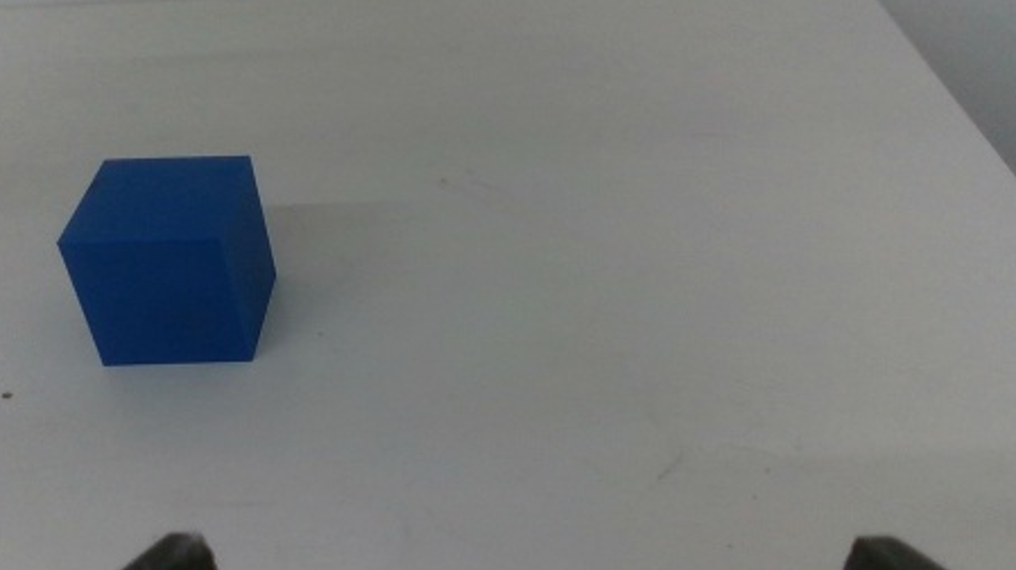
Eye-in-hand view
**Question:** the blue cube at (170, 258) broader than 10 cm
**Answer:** No.

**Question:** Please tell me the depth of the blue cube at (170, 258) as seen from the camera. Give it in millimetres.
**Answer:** 320

